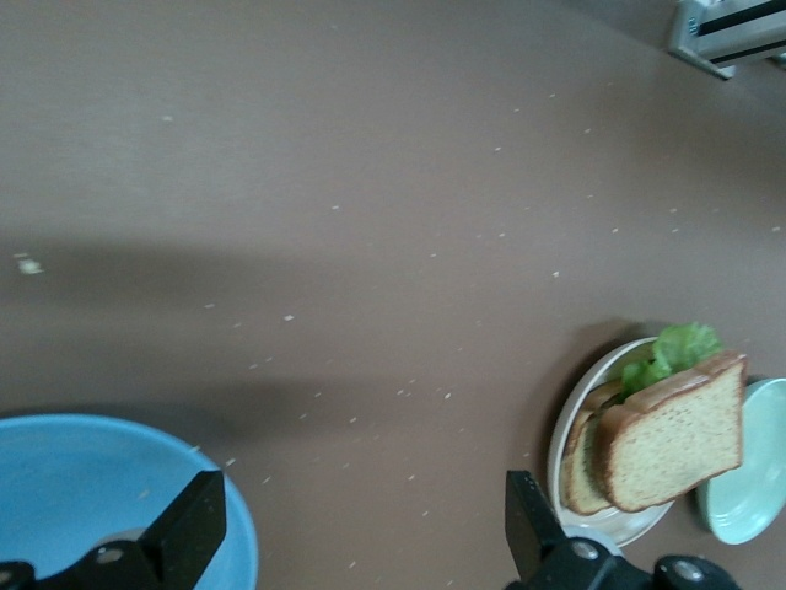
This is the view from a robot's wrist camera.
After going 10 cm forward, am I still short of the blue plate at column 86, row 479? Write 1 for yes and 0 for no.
0

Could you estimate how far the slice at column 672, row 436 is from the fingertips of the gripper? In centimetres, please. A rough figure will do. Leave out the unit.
31

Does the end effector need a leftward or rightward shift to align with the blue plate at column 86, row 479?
left

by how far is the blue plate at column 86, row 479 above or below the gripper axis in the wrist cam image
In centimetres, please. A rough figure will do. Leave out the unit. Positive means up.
-3

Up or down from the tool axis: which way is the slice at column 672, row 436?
down

